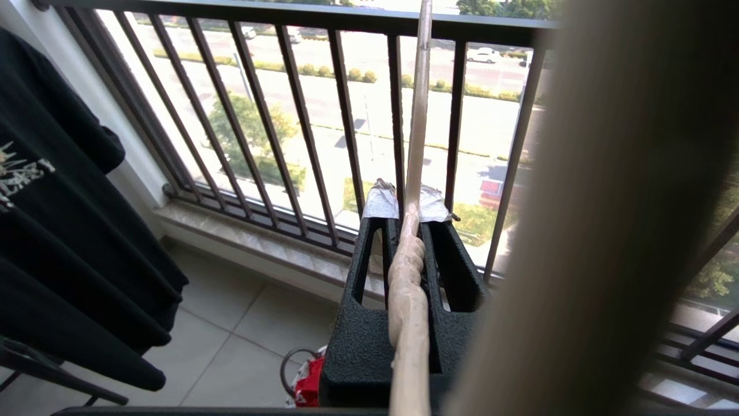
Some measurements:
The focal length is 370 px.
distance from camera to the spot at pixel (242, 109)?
Approximately 112.4cm.
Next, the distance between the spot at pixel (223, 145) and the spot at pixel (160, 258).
Approximately 49.7cm.
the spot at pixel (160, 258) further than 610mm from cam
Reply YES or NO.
YES.
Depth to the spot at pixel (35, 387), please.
Approximately 141.3cm.
